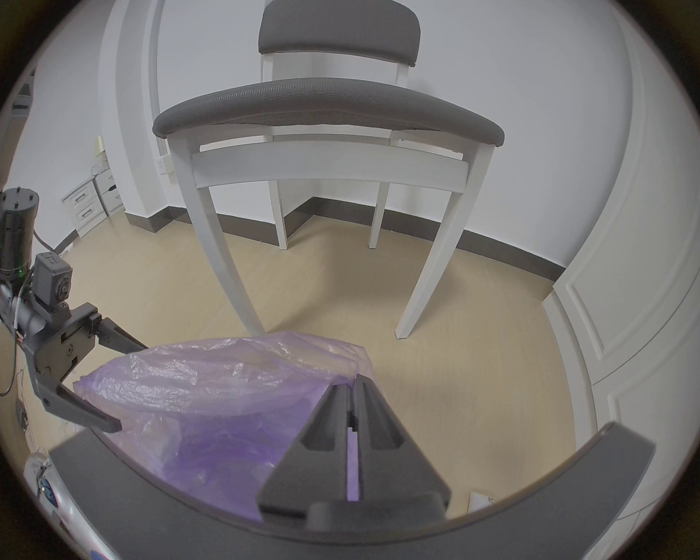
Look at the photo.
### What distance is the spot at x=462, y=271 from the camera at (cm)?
~63.9 cm

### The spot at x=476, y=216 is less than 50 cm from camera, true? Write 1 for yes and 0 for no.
0

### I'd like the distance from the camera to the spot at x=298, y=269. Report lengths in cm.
~59.0 cm

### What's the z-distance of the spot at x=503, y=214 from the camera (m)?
~0.591 m

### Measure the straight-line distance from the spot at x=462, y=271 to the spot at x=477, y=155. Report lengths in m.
~0.561 m

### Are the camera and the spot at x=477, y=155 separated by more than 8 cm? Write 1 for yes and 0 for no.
1

